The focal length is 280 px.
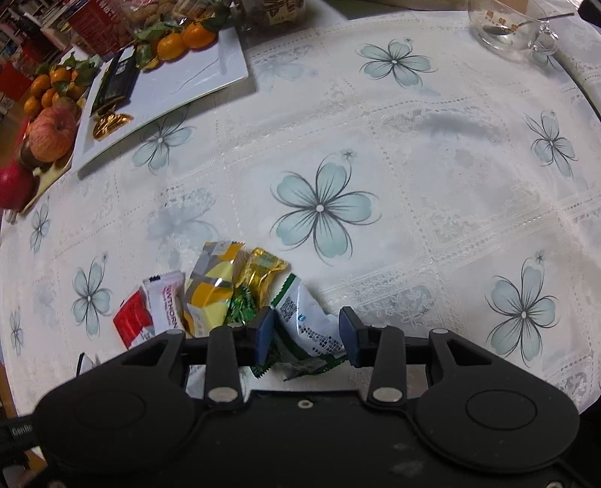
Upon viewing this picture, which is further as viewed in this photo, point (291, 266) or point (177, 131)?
point (177, 131)

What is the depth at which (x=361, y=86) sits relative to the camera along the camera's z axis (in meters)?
0.23

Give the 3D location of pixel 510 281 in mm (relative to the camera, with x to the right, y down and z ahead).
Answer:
(154, 27, 170)

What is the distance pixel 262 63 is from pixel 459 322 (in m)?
0.30

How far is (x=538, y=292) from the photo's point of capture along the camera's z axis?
0.16 metres

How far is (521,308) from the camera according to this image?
0.539 feet

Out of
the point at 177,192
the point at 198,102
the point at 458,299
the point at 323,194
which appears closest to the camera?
the point at 458,299

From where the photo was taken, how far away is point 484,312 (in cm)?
17.0

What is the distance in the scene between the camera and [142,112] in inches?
10.18

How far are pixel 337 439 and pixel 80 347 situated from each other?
308 millimetres

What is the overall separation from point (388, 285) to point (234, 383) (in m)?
0.14

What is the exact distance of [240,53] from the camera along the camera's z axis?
23.1cm

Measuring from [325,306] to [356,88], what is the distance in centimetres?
19.1

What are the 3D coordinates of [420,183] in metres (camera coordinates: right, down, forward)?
(0.086, -0.048, 0.198)

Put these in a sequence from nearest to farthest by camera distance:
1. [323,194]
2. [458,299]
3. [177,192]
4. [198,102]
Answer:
[458,299], [323,194], [177,192], [198,102]

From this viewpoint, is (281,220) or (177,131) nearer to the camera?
(281,220)

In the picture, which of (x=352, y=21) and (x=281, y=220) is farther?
(x=352, y=21)

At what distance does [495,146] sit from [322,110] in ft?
0.52

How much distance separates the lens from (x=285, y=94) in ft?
0.77

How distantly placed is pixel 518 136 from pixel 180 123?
0.33 metres

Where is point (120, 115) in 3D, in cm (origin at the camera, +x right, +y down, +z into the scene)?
(-21.4, -15.0, 24.3)

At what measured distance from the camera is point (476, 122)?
0.659ft

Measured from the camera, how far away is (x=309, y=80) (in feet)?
0.77
